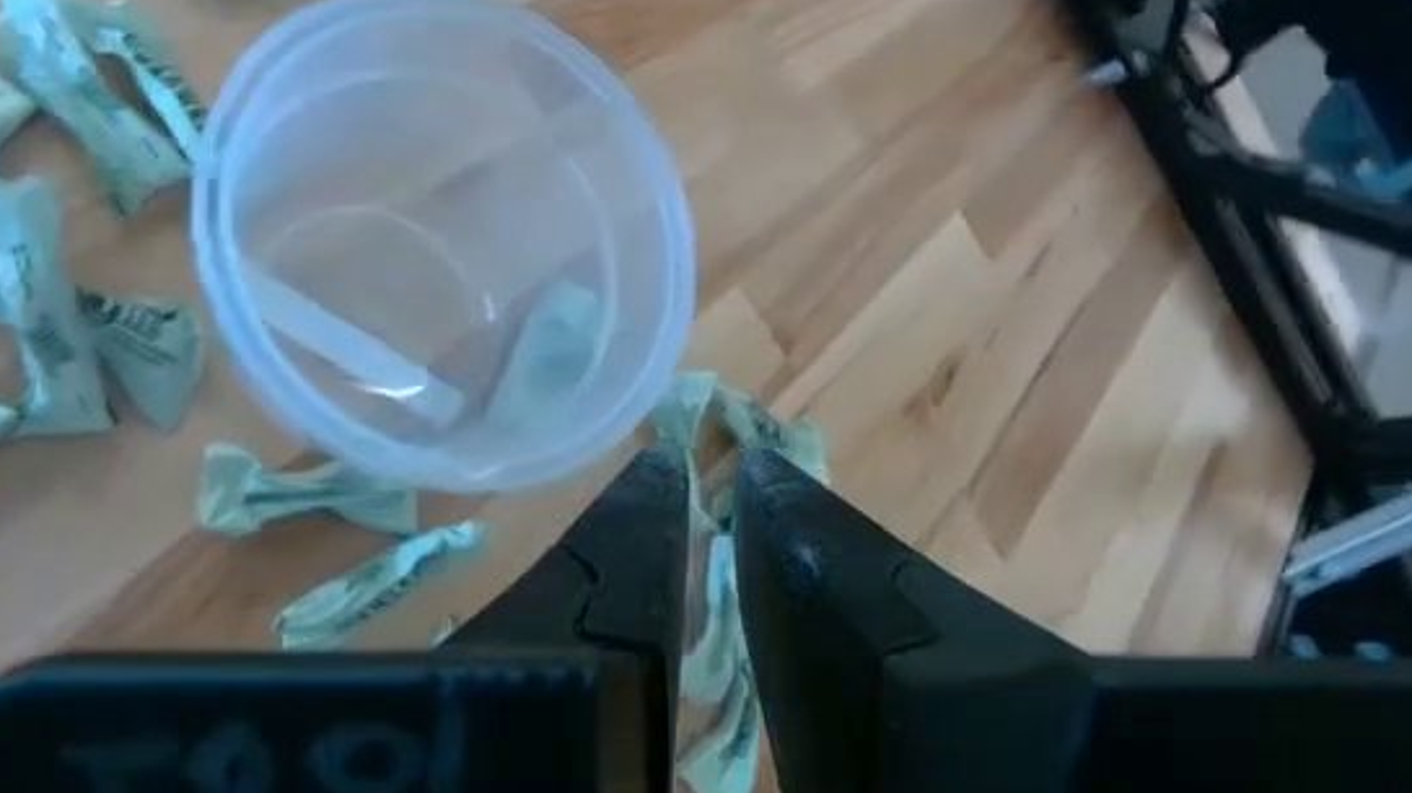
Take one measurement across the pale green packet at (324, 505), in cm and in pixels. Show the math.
Real size ≈ 5.6 cm
Opposite edges: (199, 485), (417, 520)
Size in the image = √((417 - 199)² + (520 - 485)²) = 221 px
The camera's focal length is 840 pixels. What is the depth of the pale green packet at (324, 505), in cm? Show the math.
Depth = focal length · real size / size in the image = 840 · 5.6 / 221 = 21.3 cm
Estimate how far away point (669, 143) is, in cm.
31.6
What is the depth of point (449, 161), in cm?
26.6
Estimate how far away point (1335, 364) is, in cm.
58.3
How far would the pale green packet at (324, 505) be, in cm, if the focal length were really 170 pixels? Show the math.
Depth = focal length · real size / size in the image = 170 · 5.6 / 221 = 4.3 cm
